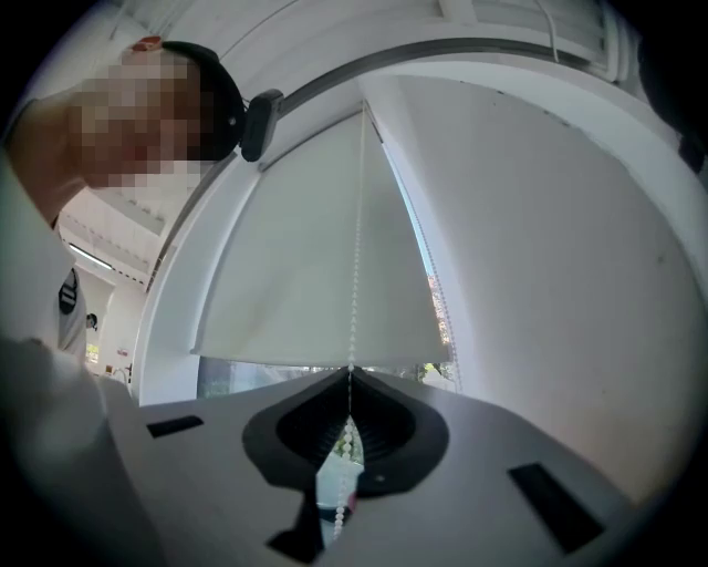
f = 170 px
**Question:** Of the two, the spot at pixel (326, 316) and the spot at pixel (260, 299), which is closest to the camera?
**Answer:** The spot at pixel (326, 316).

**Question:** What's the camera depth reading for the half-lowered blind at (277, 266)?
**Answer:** 37.9 cm.

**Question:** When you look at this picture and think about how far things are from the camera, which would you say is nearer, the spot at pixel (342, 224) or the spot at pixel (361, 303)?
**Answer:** The spot at pixel (361, 303).

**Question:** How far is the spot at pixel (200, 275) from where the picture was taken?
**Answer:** 53.2 cm.

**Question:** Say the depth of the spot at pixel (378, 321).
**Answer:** 22.4 cm.

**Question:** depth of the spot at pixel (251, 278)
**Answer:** 41.3 cm.

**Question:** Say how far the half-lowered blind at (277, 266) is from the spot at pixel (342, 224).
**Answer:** 18.5 cm.

